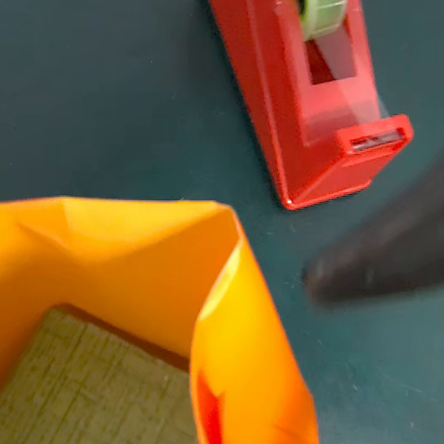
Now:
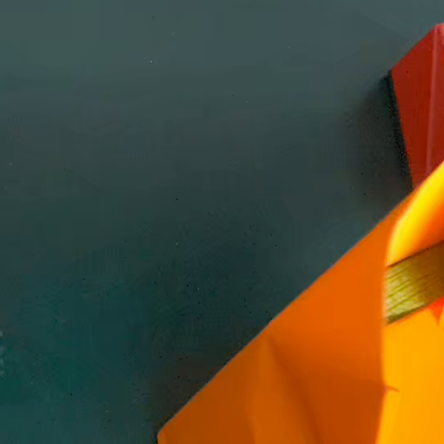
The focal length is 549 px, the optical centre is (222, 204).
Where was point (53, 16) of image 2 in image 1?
out of view
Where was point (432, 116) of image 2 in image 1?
[259, 50]
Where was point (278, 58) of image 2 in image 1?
[20, 28]
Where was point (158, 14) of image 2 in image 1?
out of view
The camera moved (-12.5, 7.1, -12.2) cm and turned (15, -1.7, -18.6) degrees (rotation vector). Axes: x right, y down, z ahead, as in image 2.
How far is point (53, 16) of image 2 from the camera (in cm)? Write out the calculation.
Match in image 1: out of view, so can't triangulate
Depth by eye ~ 36.7 cm
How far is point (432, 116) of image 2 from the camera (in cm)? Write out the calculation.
Match in image 1: (259, 50)
Lens distortion: small, but non-square pixels can throw off triangulation
Depth by eye ~ 42.9 cm
